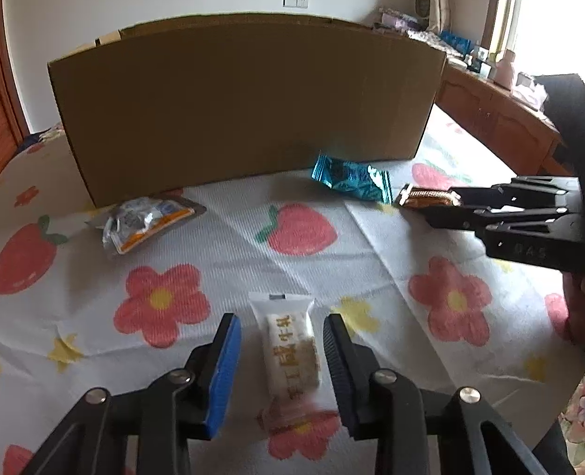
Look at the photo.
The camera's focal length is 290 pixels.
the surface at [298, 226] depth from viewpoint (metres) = 0.188
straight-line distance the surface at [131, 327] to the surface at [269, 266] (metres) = 0.085
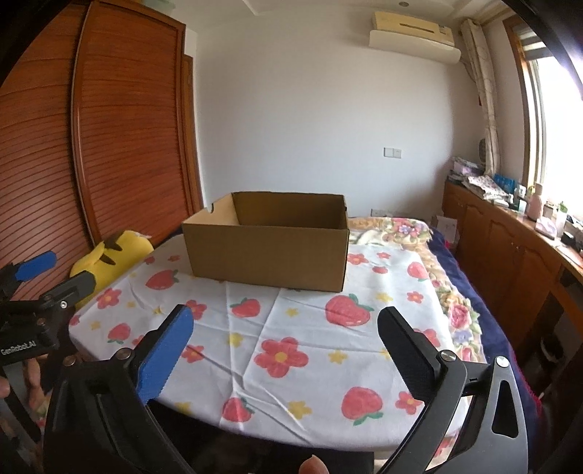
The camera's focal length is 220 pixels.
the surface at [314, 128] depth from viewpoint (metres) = 1.823
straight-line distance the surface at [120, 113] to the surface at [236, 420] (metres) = 1.093
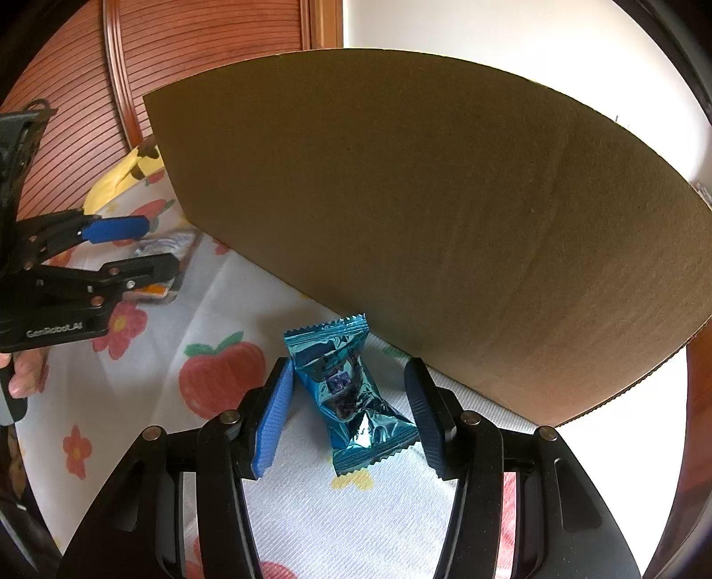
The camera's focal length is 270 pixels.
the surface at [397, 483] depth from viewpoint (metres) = 0.092
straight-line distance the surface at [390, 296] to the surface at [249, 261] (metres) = 0.107
